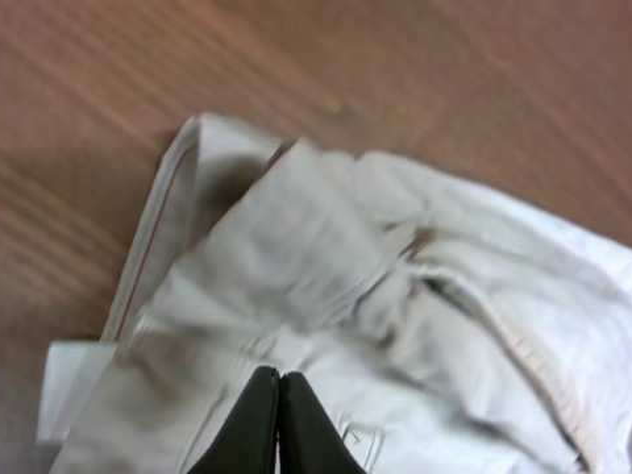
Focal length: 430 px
If I drew a straight line from the point at (x=149, y=140) to the point at (x=378, y=342), how long would it be, in inches? Roughly is fine. Return JSON. Answer: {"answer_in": 6}
Quick one: the point at (x=378, y=342) nearer the lens than the point at (x=423, y=133)? Return JSON. Answer: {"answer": true}
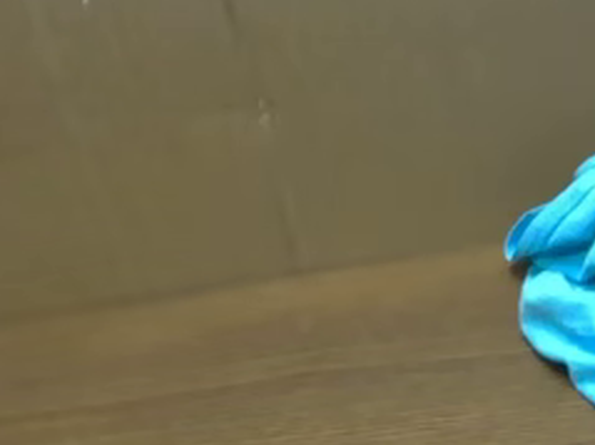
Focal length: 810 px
If I drew a straight line from the point at (x=65, y=187) to the point at (x=68, y=128), how long would it be, in inches? Roughly is fine. Return JSON. Answer: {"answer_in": 2}
Quick one: the point at (x=68, y=128) nearer the lens than the point at (x=163, y=411)? Return JSON. Answer: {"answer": false}
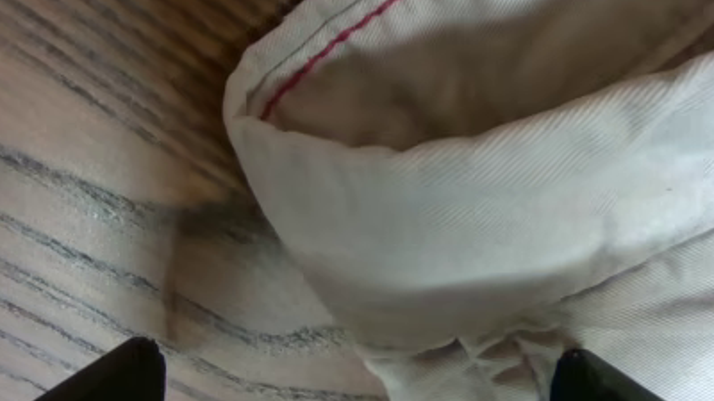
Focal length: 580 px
If I drew a straight line from the point at (x=327, y=296) to the point at (x=586, y=59), how long would it be, in inches? Roughly is fine. Return JSON. Answer: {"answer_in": 2}
